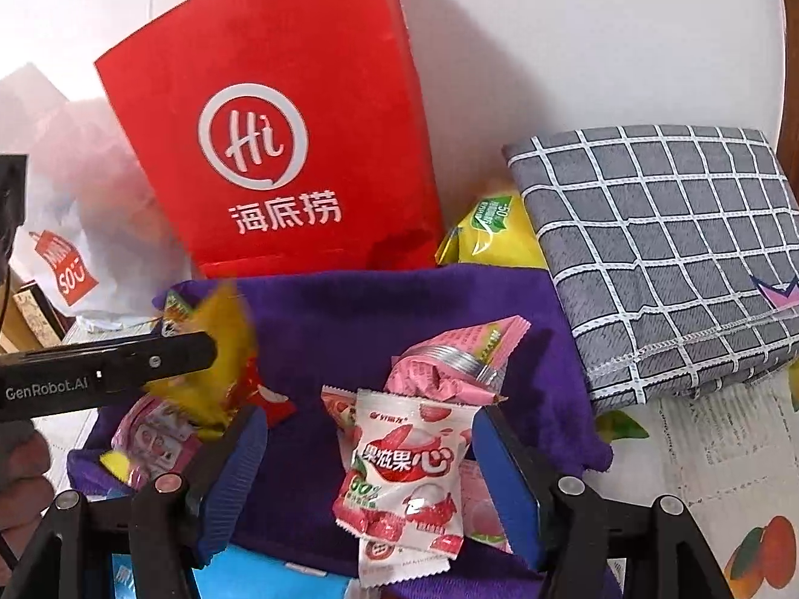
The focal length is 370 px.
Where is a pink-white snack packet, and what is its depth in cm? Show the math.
Pixel: (458, 365)
Edge pixels: (385, 386), (507, 358)
Apparent span = √((507 − 385)² + (386 − 358)²) = 125 px
True span ≈ 6.6 cm
Depth = focal length × true span ÷ apparent span = 370 × 6.6 ÷ 125 = 19.5 cm
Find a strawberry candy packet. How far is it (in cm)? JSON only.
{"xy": [401, 488], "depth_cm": 15.2}
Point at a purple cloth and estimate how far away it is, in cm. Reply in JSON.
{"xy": [333, 326], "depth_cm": 29.7}
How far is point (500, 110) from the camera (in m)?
0.289
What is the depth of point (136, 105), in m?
0.210
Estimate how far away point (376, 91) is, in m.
0.199
